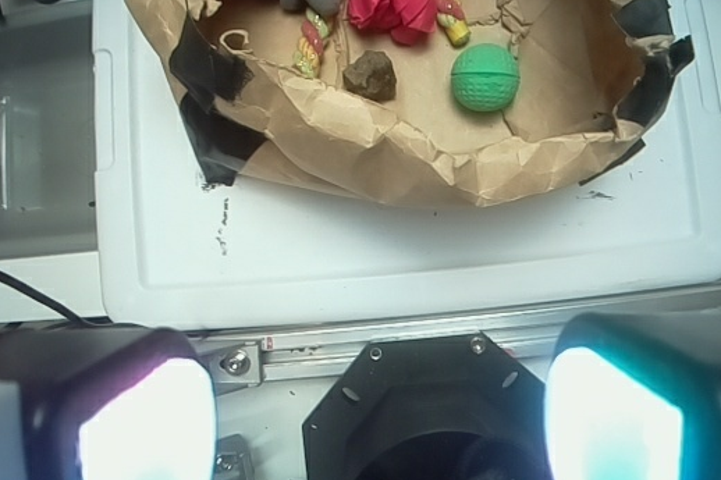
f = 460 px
**Question:** Suppose the rock leans over sideways onto the green ball. Which side of the rock should be propped, right or left, camera's view?
**Answer:** right

**Question:** If the camera had to face away from the green ball, which way would it rotate, right or left?
**Answer:** left

